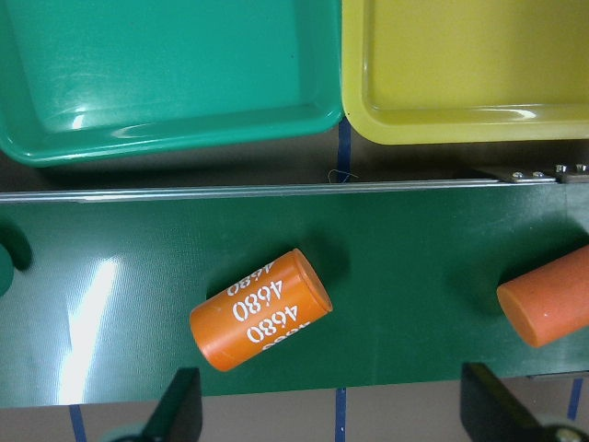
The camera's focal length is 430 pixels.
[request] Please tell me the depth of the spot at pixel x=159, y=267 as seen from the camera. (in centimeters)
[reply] Approximately 28.0 cm
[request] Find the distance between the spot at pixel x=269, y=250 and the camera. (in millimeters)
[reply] Approximately 283 mm
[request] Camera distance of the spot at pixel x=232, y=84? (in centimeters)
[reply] Approximately 31.6 cm
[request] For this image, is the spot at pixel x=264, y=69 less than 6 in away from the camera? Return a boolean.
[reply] False
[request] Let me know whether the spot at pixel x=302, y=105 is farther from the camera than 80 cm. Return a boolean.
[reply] False
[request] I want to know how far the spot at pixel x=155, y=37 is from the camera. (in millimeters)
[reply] Approximately 304 mm
